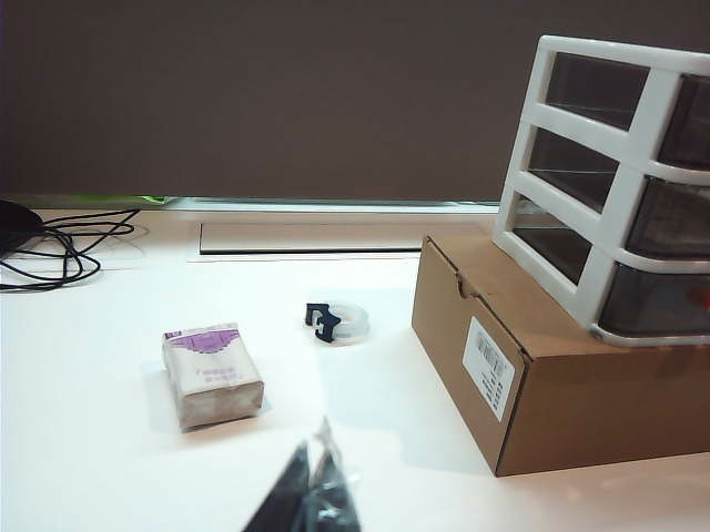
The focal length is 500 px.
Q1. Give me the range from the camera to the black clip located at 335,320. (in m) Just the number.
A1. 0.430

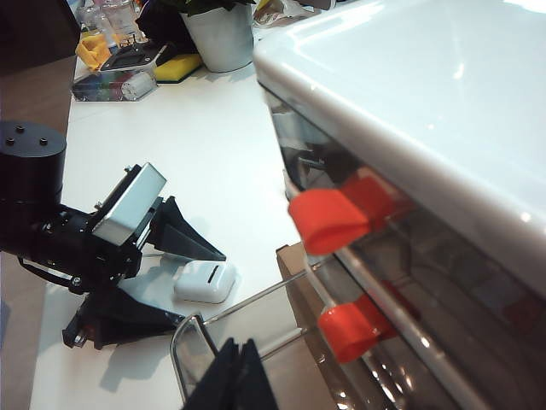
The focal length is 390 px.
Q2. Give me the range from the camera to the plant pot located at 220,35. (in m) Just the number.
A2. 0.849

